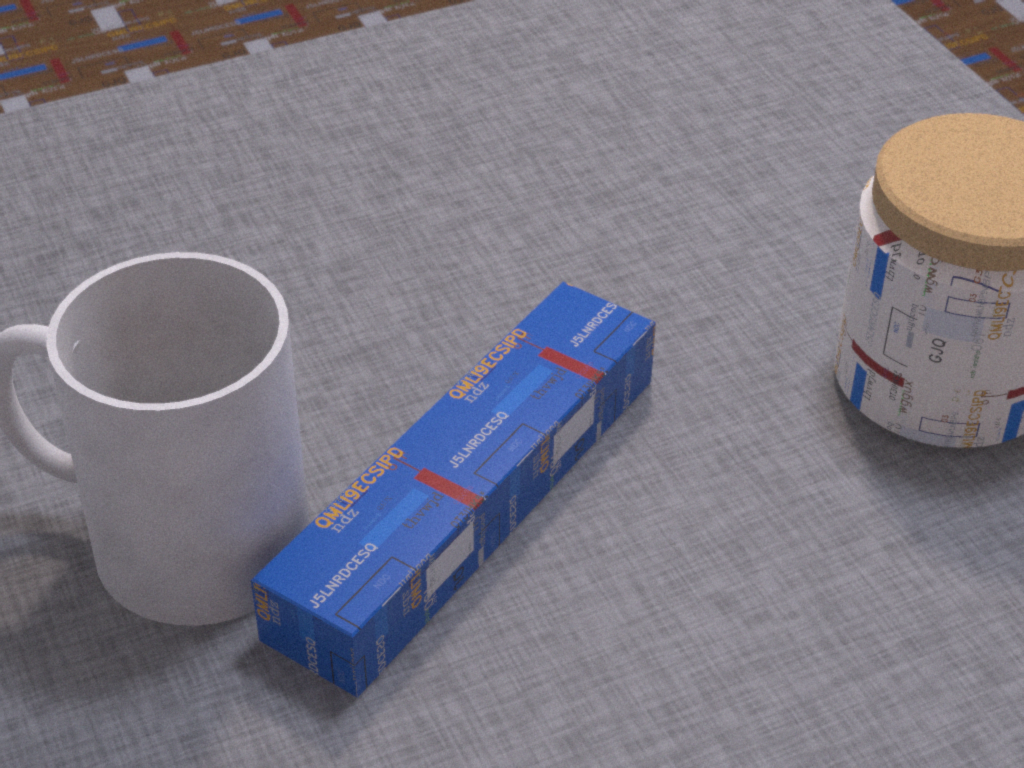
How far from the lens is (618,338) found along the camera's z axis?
70.8 cm

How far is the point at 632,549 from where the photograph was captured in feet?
2.207

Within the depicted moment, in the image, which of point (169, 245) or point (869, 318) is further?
point (169, 245)

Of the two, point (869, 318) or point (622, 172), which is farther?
point (622, 172)

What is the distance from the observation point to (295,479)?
2.091 feet

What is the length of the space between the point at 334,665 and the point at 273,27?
6.061 ft

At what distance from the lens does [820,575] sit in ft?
2.179

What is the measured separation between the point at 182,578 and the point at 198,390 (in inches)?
3.06

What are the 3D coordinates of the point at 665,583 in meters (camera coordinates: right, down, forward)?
(0.056, 0.072, 0.661)

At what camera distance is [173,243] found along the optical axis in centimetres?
80.3

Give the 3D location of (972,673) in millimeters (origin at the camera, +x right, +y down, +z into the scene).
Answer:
(159, 100, 632)

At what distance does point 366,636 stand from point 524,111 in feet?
1.147

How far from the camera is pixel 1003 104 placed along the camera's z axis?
0.885 metres

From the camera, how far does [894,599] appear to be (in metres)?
0.656

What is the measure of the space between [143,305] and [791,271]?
0.293m

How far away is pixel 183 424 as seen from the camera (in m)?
0.579

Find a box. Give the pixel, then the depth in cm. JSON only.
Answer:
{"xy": [452, 488], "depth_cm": 64.8}

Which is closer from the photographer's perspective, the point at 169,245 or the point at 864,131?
the point at 169,245
